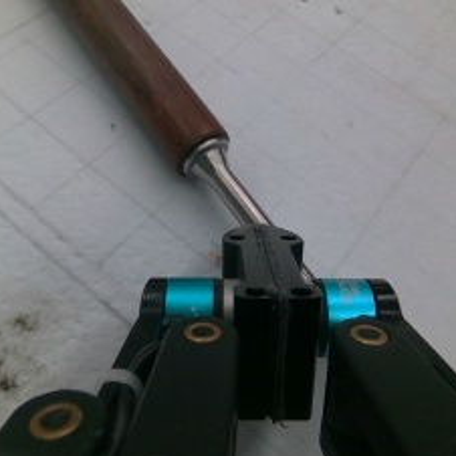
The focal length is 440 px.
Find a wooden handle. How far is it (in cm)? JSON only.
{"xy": [182, 124], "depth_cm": 11.4}
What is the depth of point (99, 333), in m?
0.102
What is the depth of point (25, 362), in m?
0.097
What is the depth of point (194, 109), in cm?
11.7
